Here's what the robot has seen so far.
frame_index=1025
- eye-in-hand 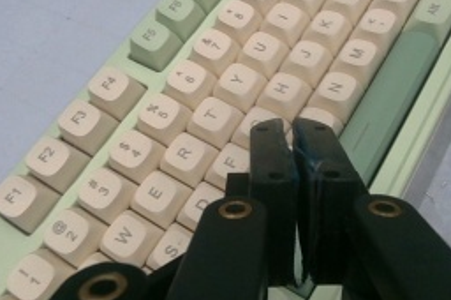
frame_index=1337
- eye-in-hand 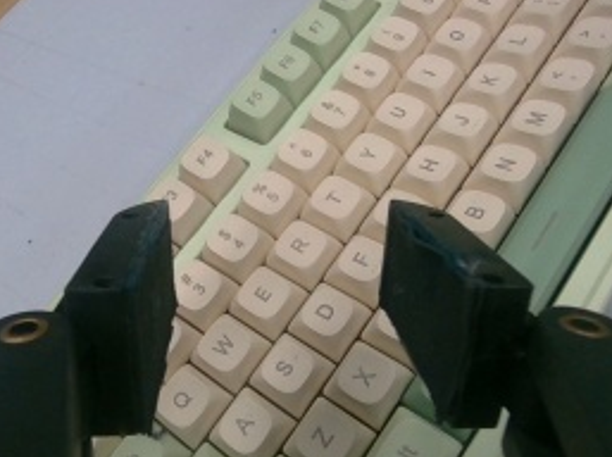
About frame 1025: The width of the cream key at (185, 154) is 1.6 centimeters.
